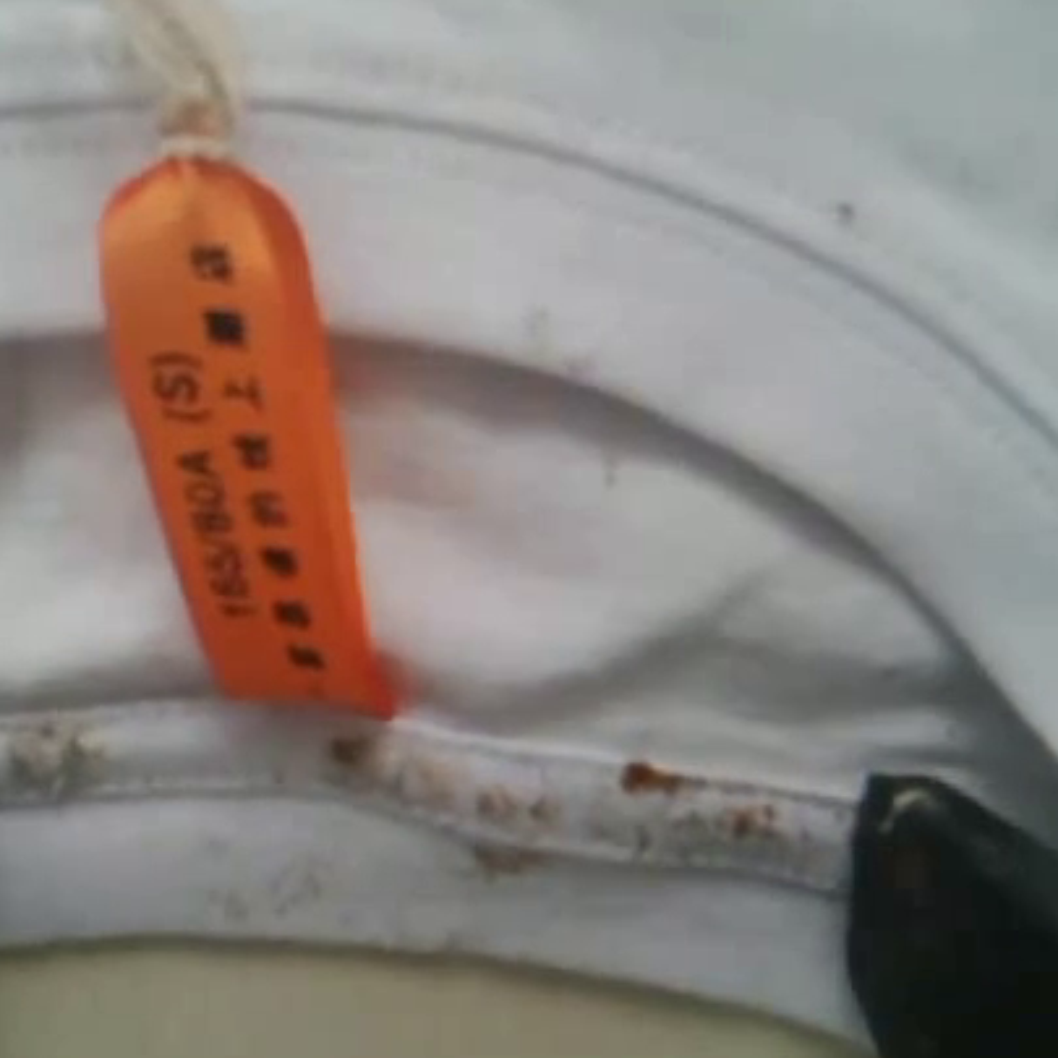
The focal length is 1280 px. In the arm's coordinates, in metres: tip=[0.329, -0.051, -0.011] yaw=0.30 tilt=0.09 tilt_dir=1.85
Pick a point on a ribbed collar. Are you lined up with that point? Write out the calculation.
Ribbed collar: pixel (421, 871)
Going straight down, the gripper lands at: (404, 866)
Offset right in the image ≈ 0.002 m
Offset up in the image ≈ -0.001 m
Image right, in the arm's axes = (cos(yaw), sin(yaw)) = (cos(0.30), sin(0.30)) = (0.955, 0.296)
Image up, in the arm's axes = (-sin(yaw), cos(yaw)) = (-0.296, 0.955)
Move = offset right * image right + offset up * image up = 0.002 * (0.955, 0.296) + (-0.001) * (-0.296, 0.955) = (0.002, 0.000) m
Target = tip + move = (0.329, -0.051) + (0.002, 0.000) = (0.331, -0.051) m
Distance to move = sqrt(0.002^2 + 0.000^2) = 0.002 m
Lined up (within 0.02 m)? 0.002 < 0.02, so yes
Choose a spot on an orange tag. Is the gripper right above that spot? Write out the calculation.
Orange tag: pixel (239, 437)
Going straight down, the gripper lands at: (404, 866)
Offset right in the image ≈ -0.012 m
Offset up in the image ≈ 0.045 m
Image right, in the arm's axes = (cos(yaw), sin(yaw)) = (cos(0.30), sin(0.30)) = (0.955, 0.296)
Image up, in the arm's axes = (-sin(yaw), cos(yaw)) = (-0.296, 0.955)
Move = offset right * image right + offset up * image up = -0.012 * (0.955, 0.296) + 0.045 * (-0.296, 0.955) = (-0.025, 0.039) m
Target = tip + move = (0.329, -0.051) + (-0.025, 0.039) = (0.304, -0.012) m
Distance to move = sqrt((-0.025)^2 + 0.039^2) = 0.046 m
Lined up (within 0.02 m)? 0.046 >= 0.02, so no
